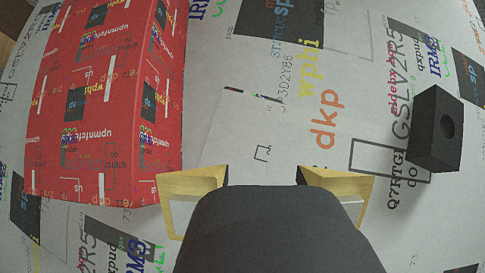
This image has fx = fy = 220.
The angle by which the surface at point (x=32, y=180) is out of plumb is 90°.
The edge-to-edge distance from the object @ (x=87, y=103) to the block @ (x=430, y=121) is 208 mm.
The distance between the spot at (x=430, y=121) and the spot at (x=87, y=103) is 262 mm.
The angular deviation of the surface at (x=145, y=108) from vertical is 0°.
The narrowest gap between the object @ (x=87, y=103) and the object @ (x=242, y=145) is 12 mm.
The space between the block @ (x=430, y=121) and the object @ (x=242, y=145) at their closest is 131 mm.
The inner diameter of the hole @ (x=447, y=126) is 23 mm.
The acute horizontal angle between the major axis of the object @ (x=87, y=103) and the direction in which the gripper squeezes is 86°.
